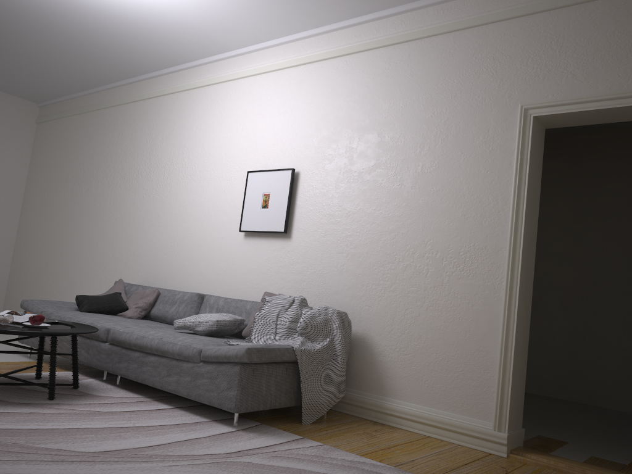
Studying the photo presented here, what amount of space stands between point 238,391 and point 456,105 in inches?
97.2

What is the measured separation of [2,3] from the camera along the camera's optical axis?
5112 mm

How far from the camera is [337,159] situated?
179 inches

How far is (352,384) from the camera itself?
412 centimetres

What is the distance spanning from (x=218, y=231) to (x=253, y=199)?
585mm

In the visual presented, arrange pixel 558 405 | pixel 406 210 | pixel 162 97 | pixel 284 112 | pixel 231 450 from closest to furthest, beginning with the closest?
pixel 231 450
pixel 406 210
pixel 284 112
pixel 558 405
pixel 162 97

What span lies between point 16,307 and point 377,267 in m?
5.98

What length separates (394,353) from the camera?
12.9ft

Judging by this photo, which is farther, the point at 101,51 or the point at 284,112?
the point at 101,51

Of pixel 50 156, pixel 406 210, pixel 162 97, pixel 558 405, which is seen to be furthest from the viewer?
pixel 50 156

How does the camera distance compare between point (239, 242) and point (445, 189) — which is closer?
point (445, 189)

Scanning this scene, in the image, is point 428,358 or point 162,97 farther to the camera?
point 162,97

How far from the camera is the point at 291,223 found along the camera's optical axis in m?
4.76

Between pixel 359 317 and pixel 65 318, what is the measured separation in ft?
8.11

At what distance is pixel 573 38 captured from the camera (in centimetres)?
353

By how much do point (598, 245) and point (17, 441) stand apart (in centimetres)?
600

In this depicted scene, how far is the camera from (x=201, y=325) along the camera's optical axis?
404 cm

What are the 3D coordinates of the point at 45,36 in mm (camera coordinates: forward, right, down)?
(5747, -3076, -2112)

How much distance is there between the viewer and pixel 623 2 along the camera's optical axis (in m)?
3.37

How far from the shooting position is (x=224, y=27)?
507cm

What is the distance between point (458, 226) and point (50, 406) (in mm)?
2823

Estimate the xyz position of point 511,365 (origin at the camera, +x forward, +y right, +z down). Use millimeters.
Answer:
(3430, 1093, 800)

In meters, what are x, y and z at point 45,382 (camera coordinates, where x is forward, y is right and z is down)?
(3.88, -2.07, 1.03)
